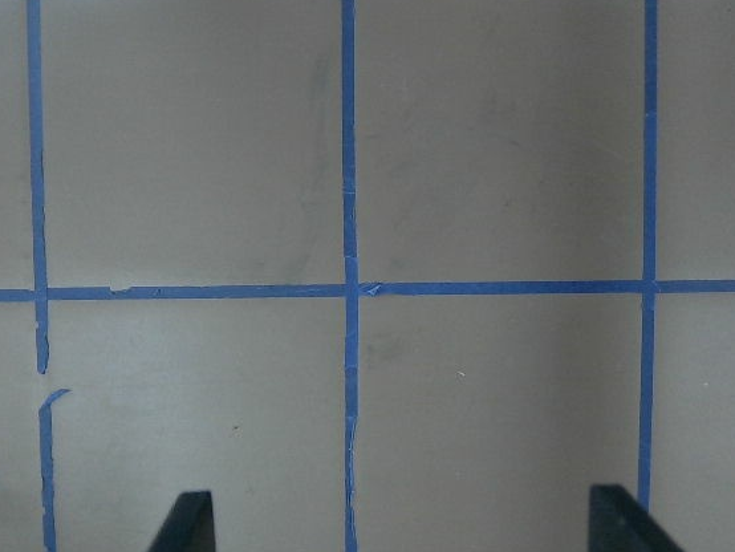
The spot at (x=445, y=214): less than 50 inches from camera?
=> Yes.
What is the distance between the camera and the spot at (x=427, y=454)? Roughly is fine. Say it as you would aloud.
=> Nineteen inches.
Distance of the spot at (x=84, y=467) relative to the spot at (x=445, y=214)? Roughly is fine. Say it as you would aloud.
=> Fourteen inches.
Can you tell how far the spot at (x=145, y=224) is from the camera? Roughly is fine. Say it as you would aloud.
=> Nineteen inches.
